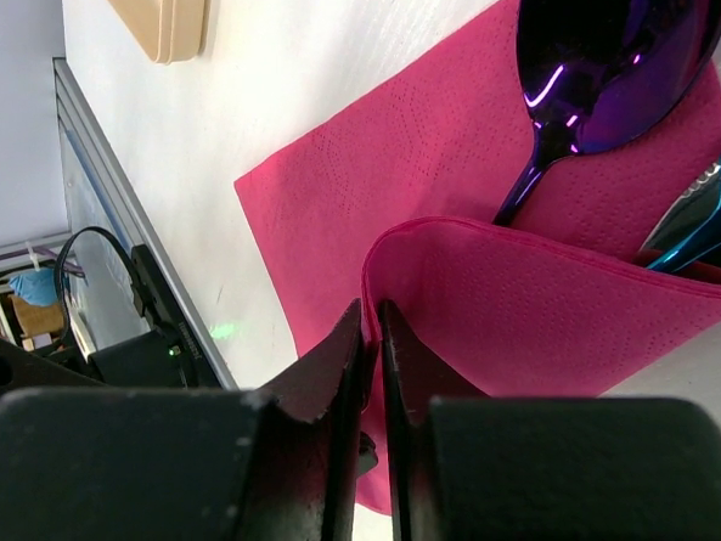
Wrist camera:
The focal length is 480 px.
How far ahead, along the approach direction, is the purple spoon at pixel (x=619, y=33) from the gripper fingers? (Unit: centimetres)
0.5 centimetres
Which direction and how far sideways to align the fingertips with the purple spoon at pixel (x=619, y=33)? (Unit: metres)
right: 0.047 metres
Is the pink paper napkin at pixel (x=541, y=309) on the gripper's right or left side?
right
